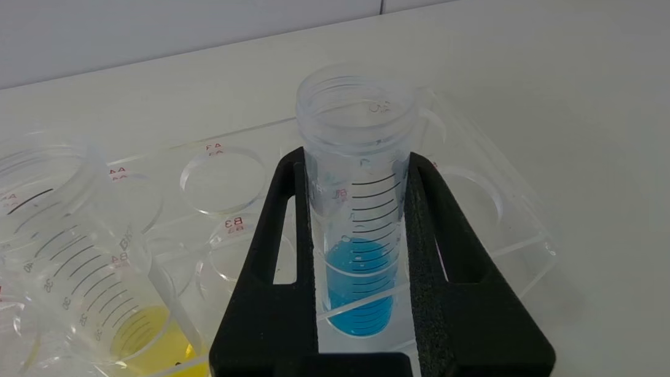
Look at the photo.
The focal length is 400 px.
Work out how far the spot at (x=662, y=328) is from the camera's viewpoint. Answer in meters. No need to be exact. 0.19
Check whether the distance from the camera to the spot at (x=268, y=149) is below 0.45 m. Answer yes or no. Yes
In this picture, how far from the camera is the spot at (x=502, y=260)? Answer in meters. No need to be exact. 0.20
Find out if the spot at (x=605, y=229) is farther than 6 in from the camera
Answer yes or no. Yes
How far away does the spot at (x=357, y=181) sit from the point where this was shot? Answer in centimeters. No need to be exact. 11
